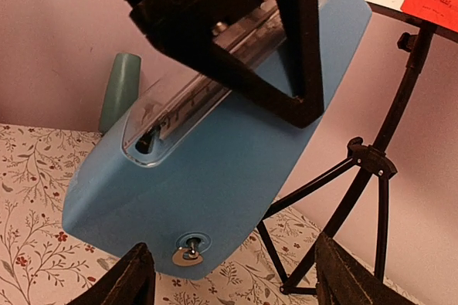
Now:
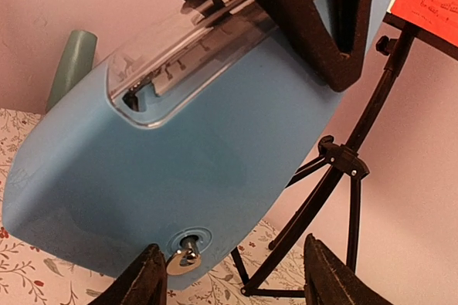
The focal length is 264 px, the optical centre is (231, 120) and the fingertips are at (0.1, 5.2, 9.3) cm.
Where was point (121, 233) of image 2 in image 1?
[143, 237]
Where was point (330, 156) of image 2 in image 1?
[357, 157]
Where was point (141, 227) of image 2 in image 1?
[156, 233]
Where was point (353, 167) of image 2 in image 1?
[380, 168]
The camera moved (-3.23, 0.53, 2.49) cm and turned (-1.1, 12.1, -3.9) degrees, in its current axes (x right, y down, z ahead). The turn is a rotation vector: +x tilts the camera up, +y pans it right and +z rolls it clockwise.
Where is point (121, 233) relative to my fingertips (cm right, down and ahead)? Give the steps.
Match in image 1: (143, 237)
Lens distortion: large, but it has little effect on this depth
Corrected for the turn = (143, 237) rotated by (1.1, -12.1, 3.9) degrees = (68, 234)
Shift in x = 68 - 121 = -53 px
Pixels from centre = 68 - 231 = -163 px
Depth = (focal length * move right - pixels from centre * move ahead) / shift = (264 * (-3.23) - (-163) * 2.49) / (-53) = (-852.72 - (-405.87)) / (-53) = -446.85 / (-53) = 8.4 cm
Right of the camera: about -4.0 cm
Down from the camera: about 4.1 cm
From the fingertips = (right, down, depth) - fingertips = (-4.0, 4.1, 8.4) - (0.1, 5.2, 9.3) = (-4.1, -1.1, -0.9) cm
Would the fingertips close on that exact spot? maybe
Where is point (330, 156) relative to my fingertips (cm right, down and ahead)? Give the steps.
Match in image 1: (357, 157)
Lens distortion: too large to triangulate
Depth: about 29.4 cm
Right of the camera: about 11.7 cm
Down from the camera: about 4.2 cm
From the fingertips = (right, down, depth) - fingertips = (11.7, 4.2, 29.4) - (0.1, 5.2, 9.3) = (11.6, -1.0, 20.1) cm
Would the fingertips close on that exact spot? no
